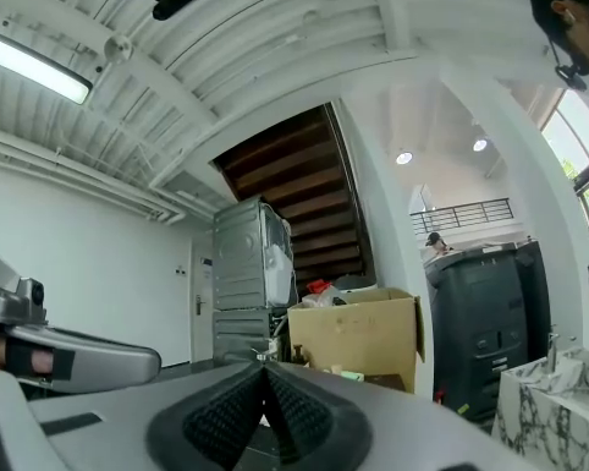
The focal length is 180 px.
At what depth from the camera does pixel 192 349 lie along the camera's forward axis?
2.25m

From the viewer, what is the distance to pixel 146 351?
3.35 inches

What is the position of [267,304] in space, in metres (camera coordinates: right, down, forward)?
(-0.169, 0.434, 1.111)

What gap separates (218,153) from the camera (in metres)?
1.72

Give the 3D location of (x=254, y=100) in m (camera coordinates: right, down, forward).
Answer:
(-0.281, -1.107, 1.364)

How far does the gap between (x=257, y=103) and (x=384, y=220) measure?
4.234ft

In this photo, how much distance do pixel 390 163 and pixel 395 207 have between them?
30.3cm

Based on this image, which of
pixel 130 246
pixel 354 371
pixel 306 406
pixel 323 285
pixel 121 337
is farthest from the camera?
pixel 130 246

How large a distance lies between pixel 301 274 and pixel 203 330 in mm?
1893

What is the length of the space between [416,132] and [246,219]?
312.2 cm

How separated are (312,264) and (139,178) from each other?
2.71 metres

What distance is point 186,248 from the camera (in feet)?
8.92

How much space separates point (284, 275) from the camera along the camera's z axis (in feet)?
4.34

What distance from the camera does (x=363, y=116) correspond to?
4.079ft

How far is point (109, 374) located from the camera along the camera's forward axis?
2.27 inches

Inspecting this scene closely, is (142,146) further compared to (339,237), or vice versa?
(339,237)

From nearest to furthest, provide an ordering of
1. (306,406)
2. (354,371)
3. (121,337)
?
(306,406) < (354,371) < (121,337)

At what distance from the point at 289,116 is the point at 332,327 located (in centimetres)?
162.2

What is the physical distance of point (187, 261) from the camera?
2.68 m

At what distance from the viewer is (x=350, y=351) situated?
2.040ft

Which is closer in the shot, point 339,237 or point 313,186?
point 313,186

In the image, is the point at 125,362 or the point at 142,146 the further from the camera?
the point at 142,146

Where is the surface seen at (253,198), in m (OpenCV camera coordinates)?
(-0.306, -0.286, 1.400)
